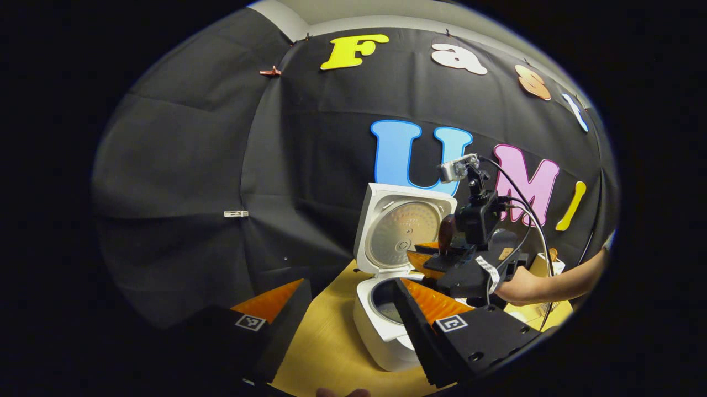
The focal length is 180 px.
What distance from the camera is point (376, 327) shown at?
24.0cm

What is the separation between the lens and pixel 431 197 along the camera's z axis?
36.4cm

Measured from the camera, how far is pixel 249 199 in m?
0.630

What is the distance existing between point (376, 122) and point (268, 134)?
0.435 meters

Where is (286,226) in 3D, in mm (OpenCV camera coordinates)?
(-286, 108, 720)

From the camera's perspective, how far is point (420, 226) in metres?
0.403

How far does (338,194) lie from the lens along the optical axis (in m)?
0.658

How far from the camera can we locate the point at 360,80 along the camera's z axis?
0.503 m

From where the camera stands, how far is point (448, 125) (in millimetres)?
468

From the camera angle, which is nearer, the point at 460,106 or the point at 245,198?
the point at 460,106

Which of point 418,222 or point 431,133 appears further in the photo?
point 431,133

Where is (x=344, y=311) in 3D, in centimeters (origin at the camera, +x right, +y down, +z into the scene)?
(-2.4, 34.3, 41.5)

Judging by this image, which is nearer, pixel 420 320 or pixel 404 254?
pixel 420 320

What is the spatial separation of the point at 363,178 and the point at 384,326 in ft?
1.665

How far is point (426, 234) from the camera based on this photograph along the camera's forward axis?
42.1 cm

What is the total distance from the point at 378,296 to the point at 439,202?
290mm

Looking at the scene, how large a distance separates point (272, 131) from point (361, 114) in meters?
0.371

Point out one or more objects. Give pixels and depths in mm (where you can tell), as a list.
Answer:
- white rice cooker [381,336]: 215 mm
- small white container [544,264]
- table [331,342]
